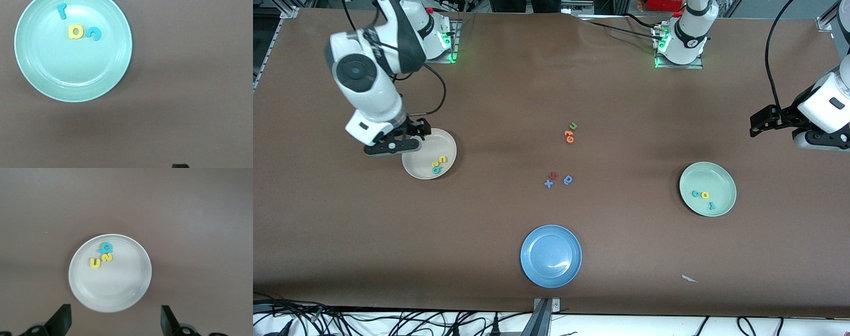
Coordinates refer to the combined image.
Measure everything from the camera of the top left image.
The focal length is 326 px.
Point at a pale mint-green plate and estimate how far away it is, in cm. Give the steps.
Pixel: (46, 74)
Edges: (14, 44), (132, 44)
Span in pixels = 132 - 14 = 118 px
True span ≈ 19.9 cm
Depth = focal length · true span / span in pixels = 326 · 19.9 / 118 = 55.0 cm
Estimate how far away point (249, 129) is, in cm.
58.1
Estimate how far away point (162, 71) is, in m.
0.57
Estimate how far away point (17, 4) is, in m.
0.56
